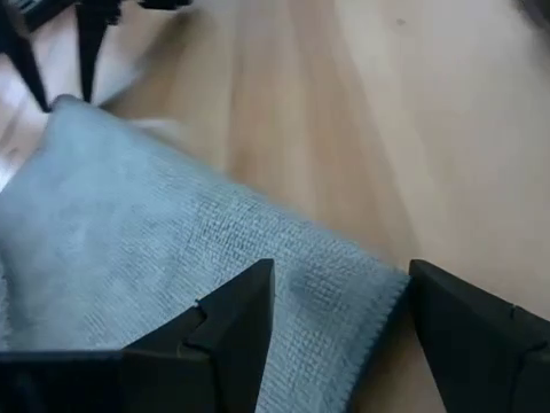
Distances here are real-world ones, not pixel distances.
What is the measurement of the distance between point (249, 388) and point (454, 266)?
0.068 m

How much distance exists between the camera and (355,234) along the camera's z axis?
0.129 m

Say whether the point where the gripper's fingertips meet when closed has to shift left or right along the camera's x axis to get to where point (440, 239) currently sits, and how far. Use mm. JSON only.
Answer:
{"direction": "right", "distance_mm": 32}

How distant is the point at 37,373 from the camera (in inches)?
1.46

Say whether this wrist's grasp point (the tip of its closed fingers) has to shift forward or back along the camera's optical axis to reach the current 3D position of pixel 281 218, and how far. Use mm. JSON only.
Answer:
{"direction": "forward", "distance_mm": 27}

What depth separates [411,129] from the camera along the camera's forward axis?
13.6 cm

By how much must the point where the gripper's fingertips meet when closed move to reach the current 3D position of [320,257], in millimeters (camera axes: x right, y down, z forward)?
(-5, -3, 13)

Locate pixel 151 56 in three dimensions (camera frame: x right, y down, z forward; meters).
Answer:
(-0.090, -0.110, 0.282)

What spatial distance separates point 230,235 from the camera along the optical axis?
0.145m

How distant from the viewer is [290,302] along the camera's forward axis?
0.396 ft

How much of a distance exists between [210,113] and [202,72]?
0.040m

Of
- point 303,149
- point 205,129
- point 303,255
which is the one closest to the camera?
point 303,255

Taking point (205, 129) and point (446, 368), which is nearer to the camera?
point (446, 368)

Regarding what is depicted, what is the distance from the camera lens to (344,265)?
4.54 inches

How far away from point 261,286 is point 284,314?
3.7cm

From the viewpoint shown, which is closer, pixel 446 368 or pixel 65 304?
pixel 446 368

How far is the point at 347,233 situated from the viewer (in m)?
0.131

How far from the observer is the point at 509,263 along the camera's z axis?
0.098 meters

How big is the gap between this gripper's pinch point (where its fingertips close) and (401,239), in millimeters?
26

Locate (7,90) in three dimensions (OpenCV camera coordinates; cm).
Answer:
(-29.4, -12.9, 43.6)

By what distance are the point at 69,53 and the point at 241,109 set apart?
0.279 metres

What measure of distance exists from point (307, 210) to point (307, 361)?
0.187ft

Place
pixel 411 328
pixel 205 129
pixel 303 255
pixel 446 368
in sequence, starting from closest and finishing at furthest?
pixel 446 368 < pixel 411 328 < pixel 303 255 < pixel 205 129

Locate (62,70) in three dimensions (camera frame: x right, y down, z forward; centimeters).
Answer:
(-20.0, -12.9, 37.0)

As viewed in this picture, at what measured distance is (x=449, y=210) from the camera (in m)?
0.115

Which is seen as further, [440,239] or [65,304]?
[65,304]

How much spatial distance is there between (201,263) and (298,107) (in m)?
0.084
